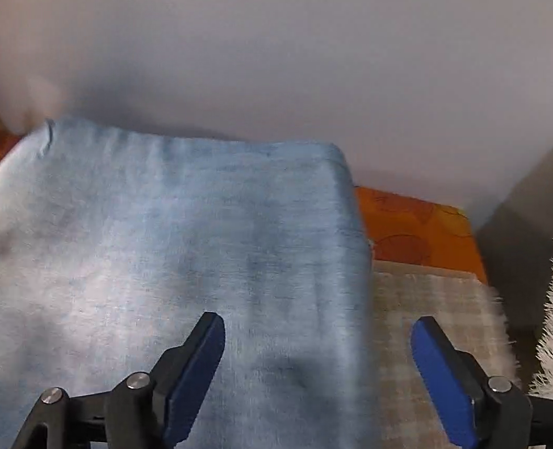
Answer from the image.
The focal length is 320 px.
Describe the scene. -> A blue-grey cloth covers much of a surface beside a plain, pale wall. Next to it is a beige checked fabric, with an orange patterned material showing behind. Two dark gripper fingers with blue inner pads reach in from the bottom of the view.
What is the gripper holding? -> Nothing; its fingers are open.
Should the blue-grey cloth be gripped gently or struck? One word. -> Gently
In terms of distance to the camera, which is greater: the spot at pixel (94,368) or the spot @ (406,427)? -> spot @ (406,427)
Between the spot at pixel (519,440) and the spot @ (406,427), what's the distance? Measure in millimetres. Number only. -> 201
